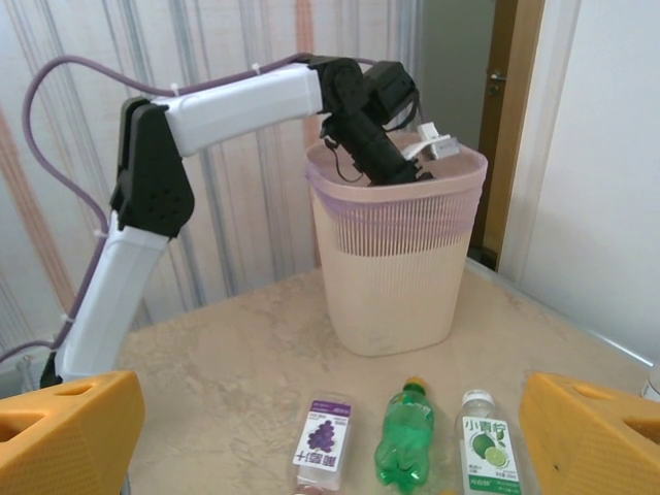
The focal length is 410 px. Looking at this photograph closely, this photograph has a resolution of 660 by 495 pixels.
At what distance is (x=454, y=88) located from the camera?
2405 mm

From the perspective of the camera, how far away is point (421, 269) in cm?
55.9

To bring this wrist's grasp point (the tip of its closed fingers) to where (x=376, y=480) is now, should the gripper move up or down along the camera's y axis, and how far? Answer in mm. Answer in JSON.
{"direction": "down", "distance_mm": 247}

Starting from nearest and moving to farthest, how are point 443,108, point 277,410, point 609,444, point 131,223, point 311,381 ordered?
point 609,444
point 131,223
point 277,410
point 311,381
point 443,108

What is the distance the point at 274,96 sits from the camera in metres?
0.438

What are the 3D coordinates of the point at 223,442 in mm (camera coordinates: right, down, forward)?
(-139, 264, 539)

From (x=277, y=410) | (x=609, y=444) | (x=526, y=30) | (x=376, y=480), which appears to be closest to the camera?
(x=609, y=444)

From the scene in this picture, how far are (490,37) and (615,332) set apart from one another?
1.944 meters

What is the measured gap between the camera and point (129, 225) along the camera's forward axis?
0.411m

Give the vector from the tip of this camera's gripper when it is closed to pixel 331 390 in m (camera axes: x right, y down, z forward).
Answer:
(0.005, 0.183, 0.513)

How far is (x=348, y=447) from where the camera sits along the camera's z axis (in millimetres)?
523

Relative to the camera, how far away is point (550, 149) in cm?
75.4

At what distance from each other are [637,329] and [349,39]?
75.6cm

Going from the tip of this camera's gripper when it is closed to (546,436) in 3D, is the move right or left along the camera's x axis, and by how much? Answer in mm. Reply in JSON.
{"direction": "right", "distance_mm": 45}

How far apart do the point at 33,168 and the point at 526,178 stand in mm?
887

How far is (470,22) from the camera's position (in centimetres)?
224.3

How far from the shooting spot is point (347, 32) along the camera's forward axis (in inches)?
31.60

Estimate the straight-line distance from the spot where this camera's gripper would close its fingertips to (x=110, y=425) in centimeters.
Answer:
4.7

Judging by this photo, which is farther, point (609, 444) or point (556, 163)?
point (556, 163)

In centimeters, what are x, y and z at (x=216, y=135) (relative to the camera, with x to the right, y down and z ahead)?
(-11.6, -11.3, 42.0)

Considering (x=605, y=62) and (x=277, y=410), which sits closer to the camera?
(x=277, y=410)

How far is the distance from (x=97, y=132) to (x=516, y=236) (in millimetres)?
832

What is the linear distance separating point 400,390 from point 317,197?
309mm

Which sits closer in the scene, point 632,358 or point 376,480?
point 376,480

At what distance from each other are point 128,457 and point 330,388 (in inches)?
21.59

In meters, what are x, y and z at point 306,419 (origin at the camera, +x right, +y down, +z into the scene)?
(-0.026, 0.222, 0.516)

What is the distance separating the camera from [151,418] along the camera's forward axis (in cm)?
58.1
